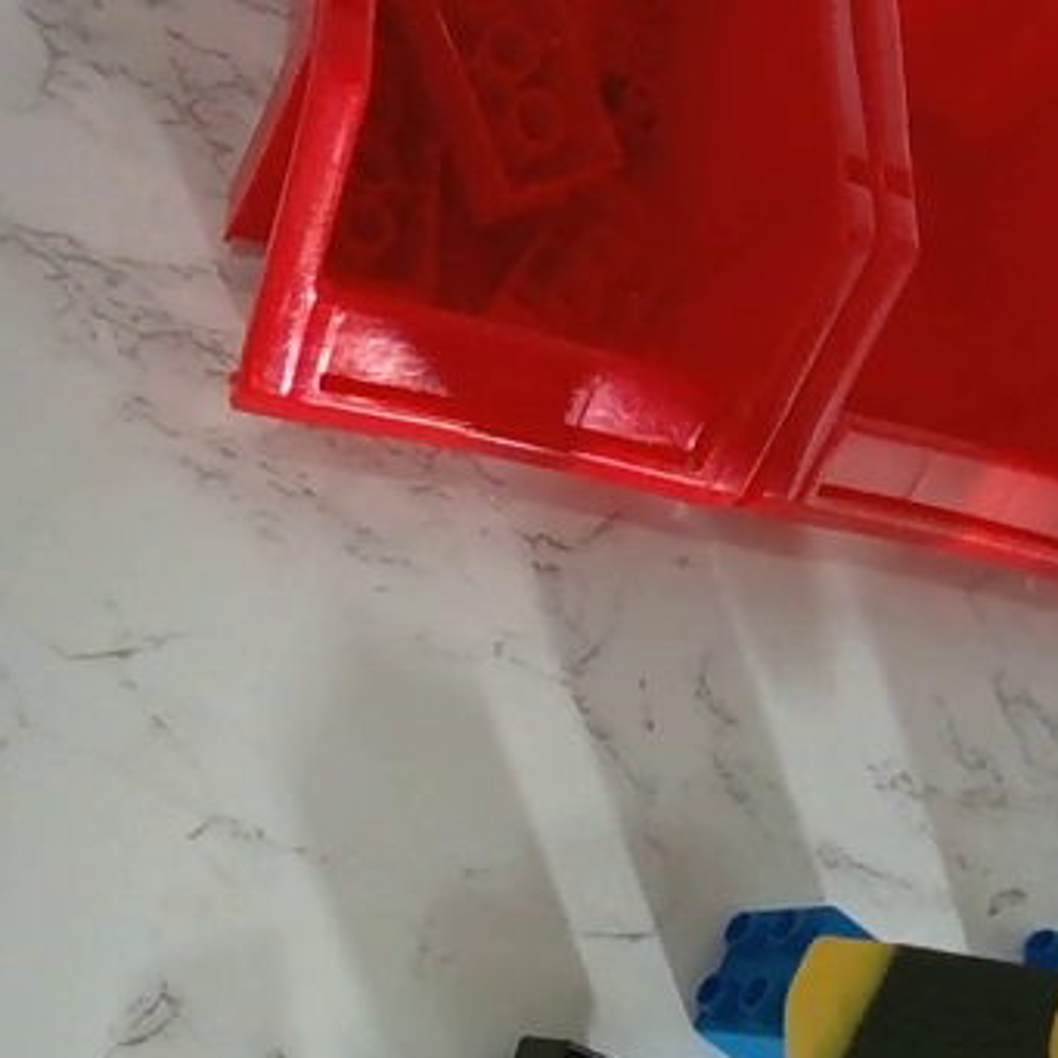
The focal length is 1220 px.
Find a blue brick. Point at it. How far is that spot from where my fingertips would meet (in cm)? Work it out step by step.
Where the fingertips would meet: pixel (448, 994), depth ≈ 9.5 cm
Blue brick: pixel (739, 1000), depth ≈ 26.5 cm
Ahead = object depth - fingertip depth = 26.5 - 9.5 = 17.0 cm
Right of the fingertips ≈ 6.5 cm
Down from the fingertips ≈ 5.5 cm
Distance = sqrt(ahead^2 + right^2 + down^2) = sqrt(17.0^2 + 6.5^2 + 5.5^2) = 19.0 cm
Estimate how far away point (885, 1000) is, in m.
0.194
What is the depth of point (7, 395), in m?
0.250
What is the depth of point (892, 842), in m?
0.312
